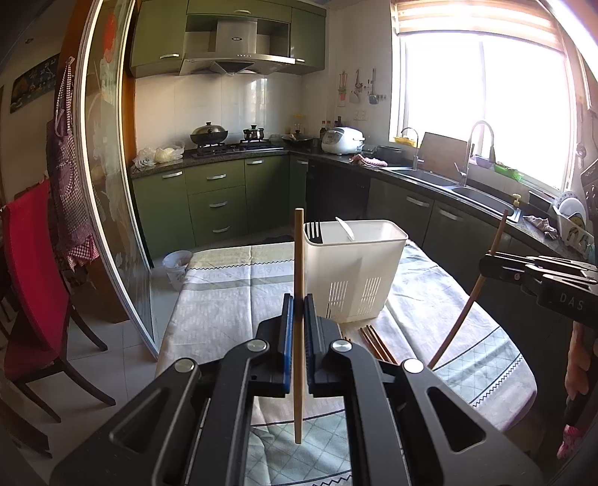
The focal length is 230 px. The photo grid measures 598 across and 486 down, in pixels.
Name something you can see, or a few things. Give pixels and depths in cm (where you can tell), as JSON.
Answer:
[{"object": "white slotted utensil holder", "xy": [355, 273], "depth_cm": 30.1}, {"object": "glass sliding door", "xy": [108, 209]}, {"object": "wooden chopstick", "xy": [298, 262]}]

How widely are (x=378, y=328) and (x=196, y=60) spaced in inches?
75.60

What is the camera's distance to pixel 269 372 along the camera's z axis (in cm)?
6.9

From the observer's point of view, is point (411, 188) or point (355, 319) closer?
point (355, 319)

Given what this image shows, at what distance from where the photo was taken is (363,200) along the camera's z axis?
4.173ft

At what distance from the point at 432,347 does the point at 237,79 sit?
2.390 meters

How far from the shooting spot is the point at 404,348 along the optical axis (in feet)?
1.003

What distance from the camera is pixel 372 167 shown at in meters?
1.211

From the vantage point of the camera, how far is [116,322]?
1076 mm

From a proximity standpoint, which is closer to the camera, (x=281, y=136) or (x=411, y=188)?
(x=411, y=188)

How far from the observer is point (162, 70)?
49.04 inches

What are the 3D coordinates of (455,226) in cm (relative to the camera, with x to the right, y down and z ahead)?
(68.0, -7.9, 81.8)

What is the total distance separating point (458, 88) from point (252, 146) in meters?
1.724

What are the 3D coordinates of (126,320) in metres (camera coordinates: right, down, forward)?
(-1.085, 0.477, 1.110)

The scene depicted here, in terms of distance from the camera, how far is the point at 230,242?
190.9cm

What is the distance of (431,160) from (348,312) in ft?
4.529

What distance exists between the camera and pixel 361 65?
148.6 cm

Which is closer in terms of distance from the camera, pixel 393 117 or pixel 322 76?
pixel 393 117
